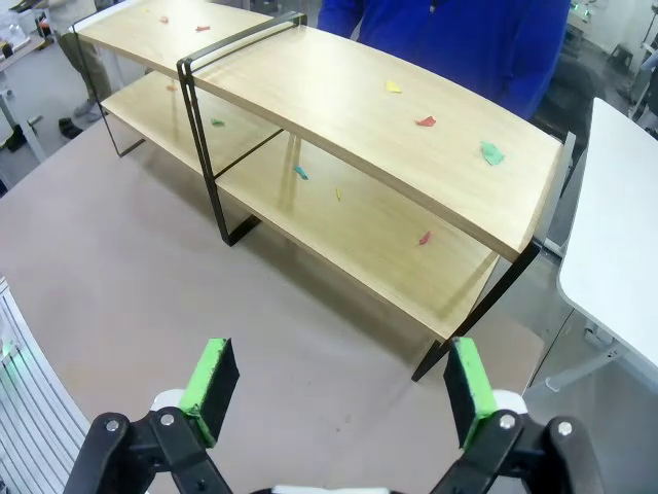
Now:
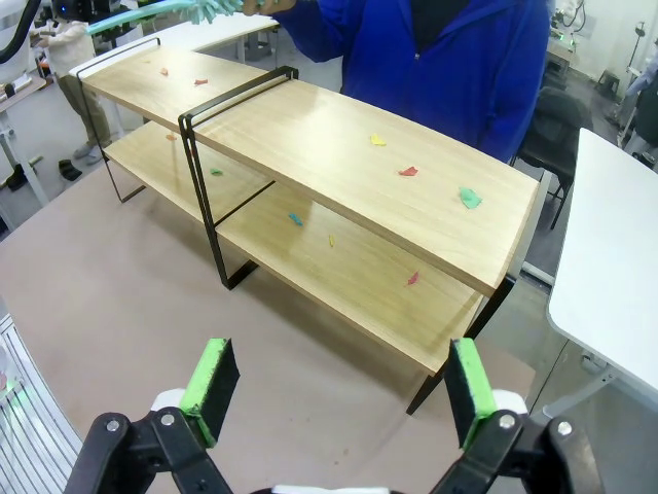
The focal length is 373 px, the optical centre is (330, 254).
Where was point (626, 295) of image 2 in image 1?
[636, 271]
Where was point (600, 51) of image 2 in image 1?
[615, 25]
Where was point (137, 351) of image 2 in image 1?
[133, 311]
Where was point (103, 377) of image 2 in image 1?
[97, 338]
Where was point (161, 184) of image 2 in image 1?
[160, 136]
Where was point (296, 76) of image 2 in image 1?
[304, 22]
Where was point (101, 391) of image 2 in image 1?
[95, 353]
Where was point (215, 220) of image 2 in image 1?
[215, 173]
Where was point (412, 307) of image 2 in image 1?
[423, 268]
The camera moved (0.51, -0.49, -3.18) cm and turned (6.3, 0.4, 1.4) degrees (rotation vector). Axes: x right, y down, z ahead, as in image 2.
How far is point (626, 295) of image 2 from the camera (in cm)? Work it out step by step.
In image 1: (636, 271)
Lens distortion: too large to triangulate
Depth by eye ~ 73.0 cm
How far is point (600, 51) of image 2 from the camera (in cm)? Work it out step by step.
In image 1: (615, 25)
Lens distortion: too large to triangulate
Depth by eye ~ 369.1 cm
